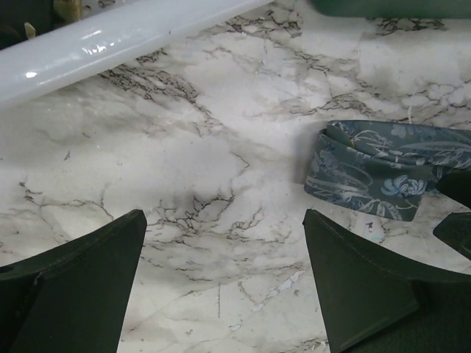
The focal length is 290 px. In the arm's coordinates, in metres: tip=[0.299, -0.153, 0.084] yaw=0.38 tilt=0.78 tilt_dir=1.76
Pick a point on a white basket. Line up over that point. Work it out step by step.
White basket: pixel (121, 31)
Where the gripper would land: (212, 194)
Offset right in the picture ≈ -0.040 m
Offset up in the picture ≈ 0.075 m
Picture right, in the arm's axes = (cos(yaw), sin(yaw)) = (cos(0.38), sin(0.38)) = (0.929, 0.371)
Picture up, in the arm's axes = (-sin(yaw), cos(yaw)) = (-0.371, 0.929)
Move = offset right * picture right + offset up * picture up = -0.040 * (0.929, 0.371) + 0.075 * (-0.371, 0.929) = (-0.065, 0.055) m
Target = tip + move = (0.299, -0.153) + (-0.065, 0.055) = (0.234, -0.098) m
Distance to move = sqrt((-0.065)^2 + 0.055^2) = 0.085 m
Lined up before moving (within 0.02 m)? 0.085 >= 0.02, so no
